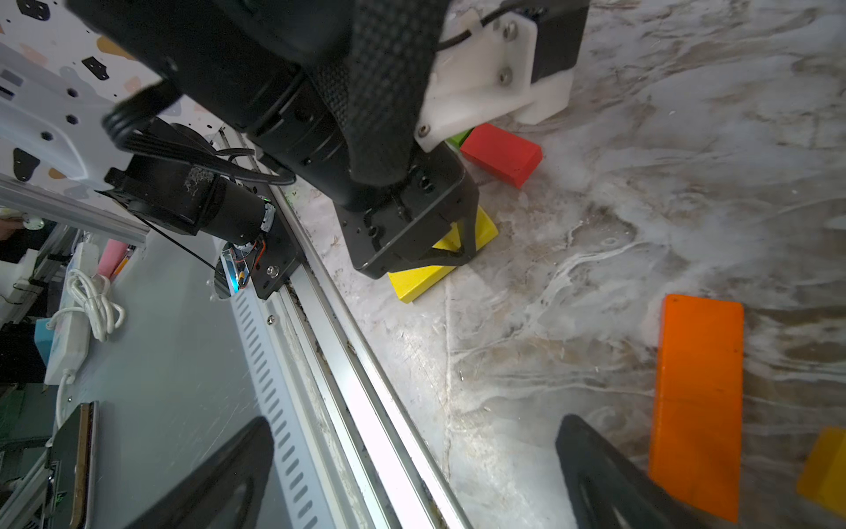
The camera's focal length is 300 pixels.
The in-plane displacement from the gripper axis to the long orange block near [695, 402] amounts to 13.0 cm right and 2.9 cm down.
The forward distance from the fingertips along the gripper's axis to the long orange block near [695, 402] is 3.5 cm.
